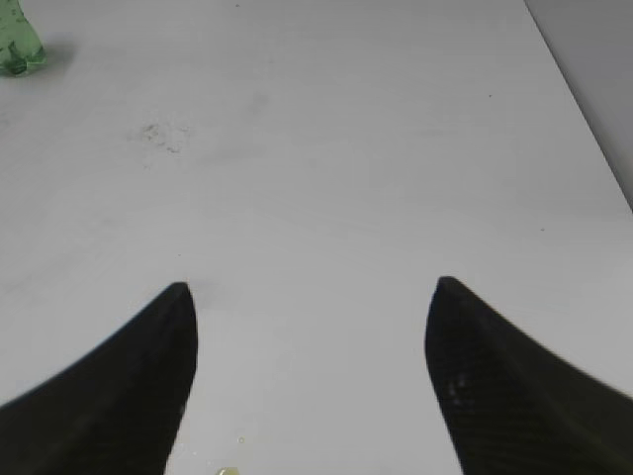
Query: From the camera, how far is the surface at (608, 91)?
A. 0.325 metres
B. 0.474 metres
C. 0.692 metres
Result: B.
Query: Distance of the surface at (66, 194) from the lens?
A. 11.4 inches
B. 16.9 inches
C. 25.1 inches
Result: B.
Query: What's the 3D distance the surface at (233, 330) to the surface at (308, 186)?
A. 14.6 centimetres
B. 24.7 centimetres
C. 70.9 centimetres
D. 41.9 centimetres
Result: A.
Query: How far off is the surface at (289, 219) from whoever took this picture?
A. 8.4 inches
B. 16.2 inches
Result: B.
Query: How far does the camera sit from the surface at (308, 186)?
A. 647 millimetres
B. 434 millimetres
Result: B.
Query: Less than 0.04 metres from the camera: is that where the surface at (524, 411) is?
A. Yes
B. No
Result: B.
